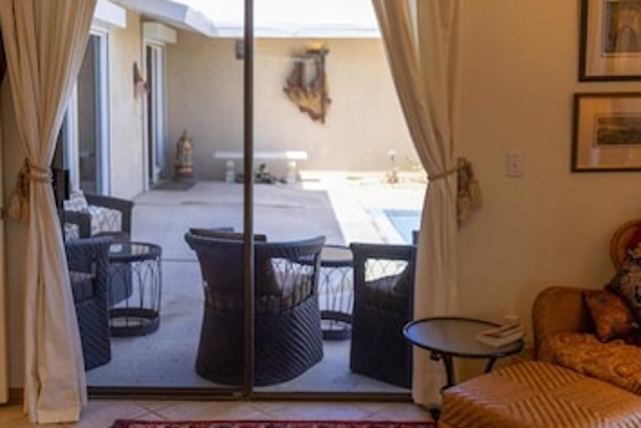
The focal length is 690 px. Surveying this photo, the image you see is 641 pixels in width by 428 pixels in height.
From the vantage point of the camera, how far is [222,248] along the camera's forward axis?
344cm

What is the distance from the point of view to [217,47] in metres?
3.85

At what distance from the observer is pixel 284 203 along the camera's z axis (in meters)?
4.37

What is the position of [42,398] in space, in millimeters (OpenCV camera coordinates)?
(-1270, 836, 3142)

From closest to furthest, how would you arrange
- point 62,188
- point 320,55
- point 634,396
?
point 634,396
point 62,188
point 320,55

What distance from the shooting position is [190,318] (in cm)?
429

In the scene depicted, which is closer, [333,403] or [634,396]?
[634,396]

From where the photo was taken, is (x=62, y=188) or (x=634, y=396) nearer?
(x=634, y=396)

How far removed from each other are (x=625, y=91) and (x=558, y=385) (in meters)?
1.47

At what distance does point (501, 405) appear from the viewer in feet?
8.03

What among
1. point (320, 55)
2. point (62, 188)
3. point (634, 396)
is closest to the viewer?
point (634, 396)

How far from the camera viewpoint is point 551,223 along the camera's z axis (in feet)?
11.0

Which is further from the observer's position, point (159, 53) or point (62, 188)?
point (159, 53)

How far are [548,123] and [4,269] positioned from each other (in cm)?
264

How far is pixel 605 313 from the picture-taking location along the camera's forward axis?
299cm

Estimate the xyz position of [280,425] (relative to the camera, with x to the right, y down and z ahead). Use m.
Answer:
(-0.18, 0.94, 3.15)

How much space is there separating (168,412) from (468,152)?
186cm

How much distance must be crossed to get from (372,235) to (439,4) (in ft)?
4.72

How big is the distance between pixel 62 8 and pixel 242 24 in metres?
0.83

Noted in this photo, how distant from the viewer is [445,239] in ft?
10.5

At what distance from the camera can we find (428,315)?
3250 millimetres

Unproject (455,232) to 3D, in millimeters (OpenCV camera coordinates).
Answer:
(619, 78, 3235)

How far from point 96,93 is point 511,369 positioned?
2967mm
